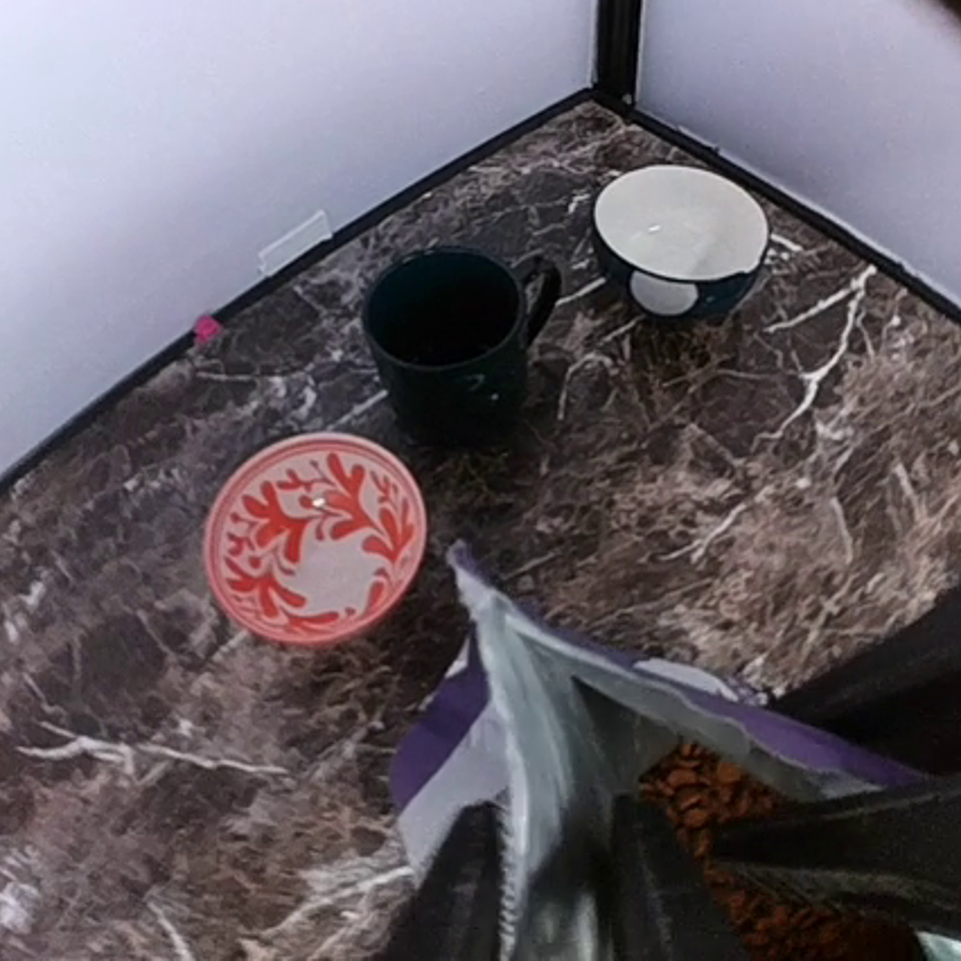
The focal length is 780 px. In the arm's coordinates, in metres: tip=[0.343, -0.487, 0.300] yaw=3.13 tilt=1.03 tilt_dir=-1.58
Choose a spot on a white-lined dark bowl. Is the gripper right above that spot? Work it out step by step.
White-lined dark bowl: at (677, 237)
Going straight down, the gripper lands at: (556, 882)
Offset right in the picture ≈ 0.082 m
Offset up in the picture ≈ 0.357 m
Picture right, in the arm's axes = (cos(yaw), sin(yaw)) = (cos(3.13), sin(3.13)) = (-1.000, 0.012)
Picture up, in the arm's axes = (-sin(yaw), cos(yaw)) = (-0.012, -1.000)
Move = offset right × picture right + offset up × picture up = 0.082 × (-1.000, 0.012) + 0.357 × (-0.012, -1.000) = (-0.086, -0.356) m
Goal = tip + move = (0.343, -0.487) + (-0.086, -0.356) = (0.257, -0.843) m
Distance to move = √((-0.086)² + (-0.356)²) = 0.366 m
Lined up (within 0.02 m)? 0.366 ≥ 0.02, so no
